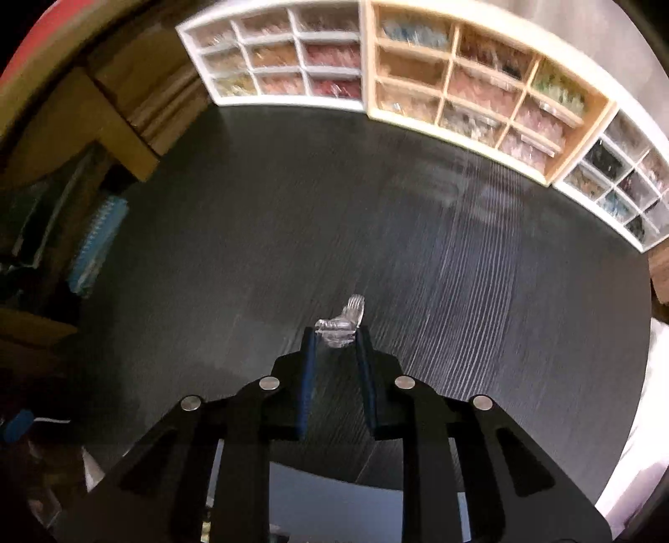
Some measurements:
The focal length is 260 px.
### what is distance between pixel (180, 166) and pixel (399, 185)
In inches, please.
8.4 inches or so.

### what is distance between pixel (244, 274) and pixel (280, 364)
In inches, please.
3.7 inches or so.

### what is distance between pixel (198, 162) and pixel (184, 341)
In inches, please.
6.6 inches or so.

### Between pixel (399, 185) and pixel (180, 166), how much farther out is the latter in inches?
Estimated 1.3 inches.

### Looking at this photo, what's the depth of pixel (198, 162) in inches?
The camera is 8.3 inches from pixel (198, 162).

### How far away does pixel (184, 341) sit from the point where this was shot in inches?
Somewhere near 6.2 inches.

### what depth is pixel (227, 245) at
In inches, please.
I'd say 7.0 inches.

